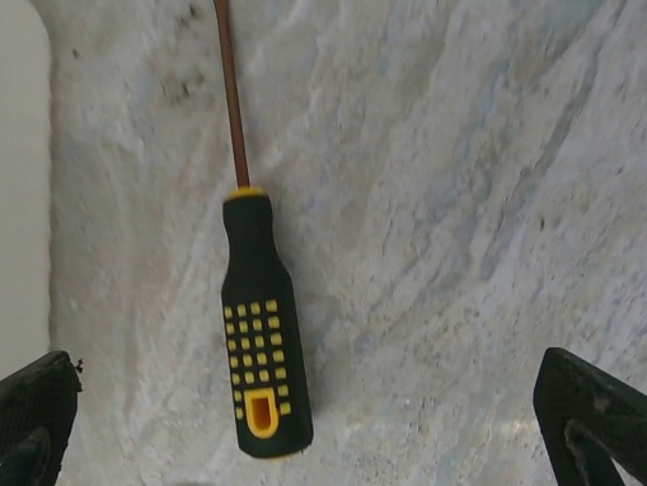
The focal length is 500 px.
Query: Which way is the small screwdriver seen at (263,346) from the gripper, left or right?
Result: Easy: left.
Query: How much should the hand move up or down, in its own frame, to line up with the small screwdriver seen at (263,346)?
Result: Move 4.6 cm down.
